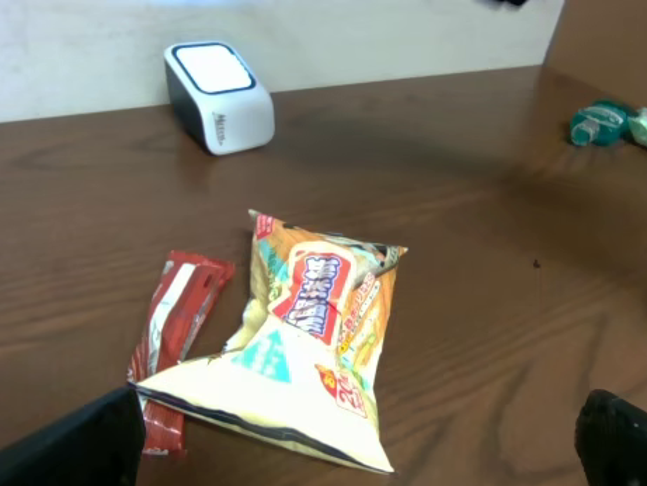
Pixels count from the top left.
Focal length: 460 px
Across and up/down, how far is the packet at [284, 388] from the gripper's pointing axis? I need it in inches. left: 1.4 in; down: 3.6 in
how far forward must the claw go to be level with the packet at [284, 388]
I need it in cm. 10.7 cm
